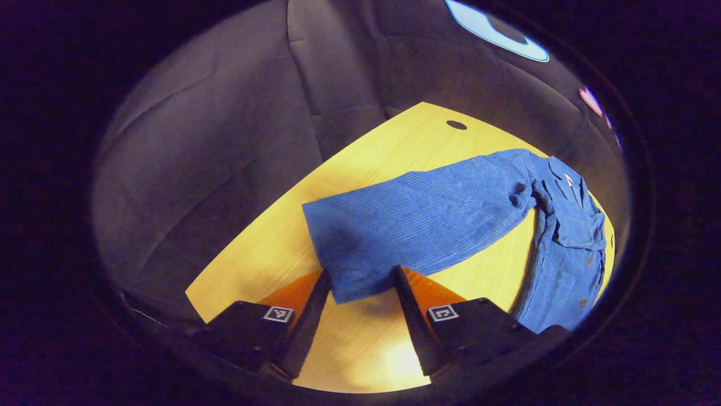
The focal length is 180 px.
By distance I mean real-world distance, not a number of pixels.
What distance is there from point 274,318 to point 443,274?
0.511 ft

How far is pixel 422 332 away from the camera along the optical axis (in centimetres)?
6.7

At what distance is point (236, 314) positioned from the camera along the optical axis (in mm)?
60

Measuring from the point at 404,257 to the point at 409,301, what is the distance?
0.230ft

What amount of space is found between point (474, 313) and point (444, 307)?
1.7 centimetres

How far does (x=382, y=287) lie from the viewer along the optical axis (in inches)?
5.88

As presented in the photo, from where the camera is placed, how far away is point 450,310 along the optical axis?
70 mm

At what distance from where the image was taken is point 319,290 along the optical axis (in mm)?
117

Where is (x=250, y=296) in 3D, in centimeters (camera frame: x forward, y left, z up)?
(14.4, 11.7, -10.7)

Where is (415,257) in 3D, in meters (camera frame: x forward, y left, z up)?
(0.166, -0.054, -0.056)

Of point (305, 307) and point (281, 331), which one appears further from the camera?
point (305, 307)

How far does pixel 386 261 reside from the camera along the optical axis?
0.545ft

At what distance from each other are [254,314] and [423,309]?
0.297ft

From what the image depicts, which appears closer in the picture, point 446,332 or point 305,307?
point 446,332

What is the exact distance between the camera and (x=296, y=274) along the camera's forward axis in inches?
6.32

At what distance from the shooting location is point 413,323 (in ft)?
0.276
